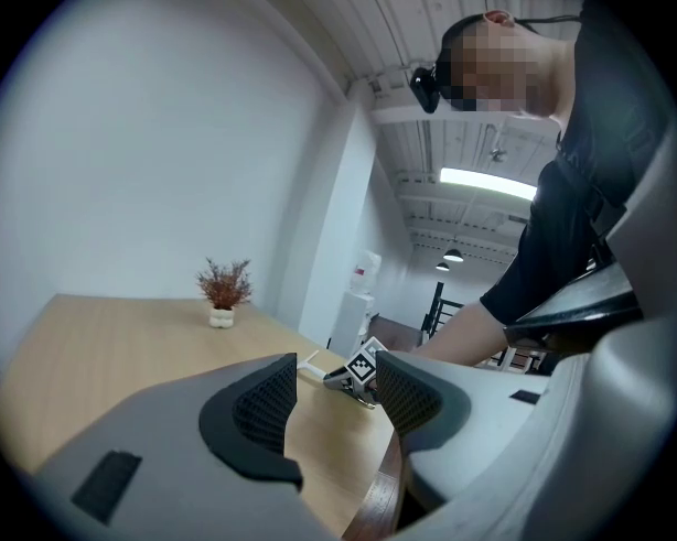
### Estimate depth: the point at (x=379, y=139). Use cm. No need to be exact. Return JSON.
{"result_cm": 194}

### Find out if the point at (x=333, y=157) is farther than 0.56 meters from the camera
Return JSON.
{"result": true}

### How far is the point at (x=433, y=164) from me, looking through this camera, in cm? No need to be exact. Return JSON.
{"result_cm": 229}

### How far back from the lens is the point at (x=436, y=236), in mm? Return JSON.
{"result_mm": 4583}

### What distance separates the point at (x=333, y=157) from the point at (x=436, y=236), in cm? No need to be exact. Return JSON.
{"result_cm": 456}

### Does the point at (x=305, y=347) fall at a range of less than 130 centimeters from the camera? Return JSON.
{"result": true}

